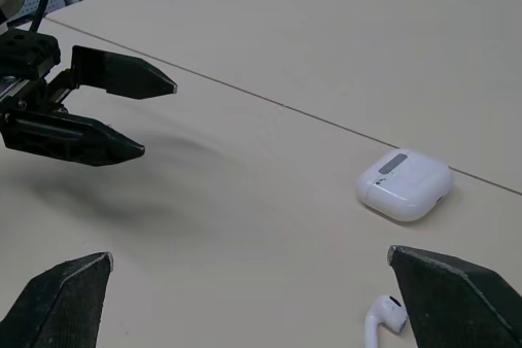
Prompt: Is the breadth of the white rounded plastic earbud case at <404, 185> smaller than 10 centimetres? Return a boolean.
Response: True

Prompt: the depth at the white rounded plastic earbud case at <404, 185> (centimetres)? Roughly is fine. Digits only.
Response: 23

